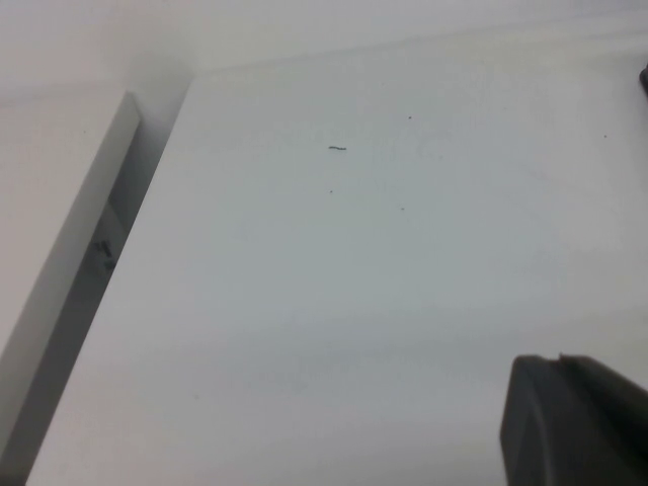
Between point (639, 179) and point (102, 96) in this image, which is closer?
point (639, 179)

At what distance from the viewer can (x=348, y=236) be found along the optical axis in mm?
364

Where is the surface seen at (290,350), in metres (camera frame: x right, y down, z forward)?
(-0.015, 0.050, 0.307)

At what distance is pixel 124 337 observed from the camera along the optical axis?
1.110 ft

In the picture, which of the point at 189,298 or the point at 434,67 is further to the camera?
the point at 434,67

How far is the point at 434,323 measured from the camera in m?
0.300

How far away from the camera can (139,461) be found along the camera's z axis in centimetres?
27.6

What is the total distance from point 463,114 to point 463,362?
0.734ft

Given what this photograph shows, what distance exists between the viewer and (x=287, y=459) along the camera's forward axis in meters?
0.261

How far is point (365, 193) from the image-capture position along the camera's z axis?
393 mm

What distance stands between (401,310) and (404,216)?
0.077m

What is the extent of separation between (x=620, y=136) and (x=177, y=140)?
32.4 centimetres

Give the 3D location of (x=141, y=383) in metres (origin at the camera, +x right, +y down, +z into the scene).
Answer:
(-0.091, 0.067, 0.312)

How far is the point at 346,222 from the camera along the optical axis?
0.375 metres

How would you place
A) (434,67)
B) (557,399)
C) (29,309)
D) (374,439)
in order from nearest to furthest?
(557,399) < (374,439) < (29,309) < (434,67)

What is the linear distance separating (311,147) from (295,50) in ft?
0.494

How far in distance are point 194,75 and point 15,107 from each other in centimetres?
17.5

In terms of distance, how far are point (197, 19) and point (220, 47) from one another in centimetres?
3.0

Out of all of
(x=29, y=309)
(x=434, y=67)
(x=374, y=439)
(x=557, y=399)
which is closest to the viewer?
(x=557, y=399)

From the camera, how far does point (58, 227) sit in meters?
0.419

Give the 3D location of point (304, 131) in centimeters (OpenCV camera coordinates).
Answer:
(-1.2, -9.2, 46.8)

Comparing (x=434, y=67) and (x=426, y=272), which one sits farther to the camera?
(x=434, y=67)

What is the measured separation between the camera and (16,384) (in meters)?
0.332
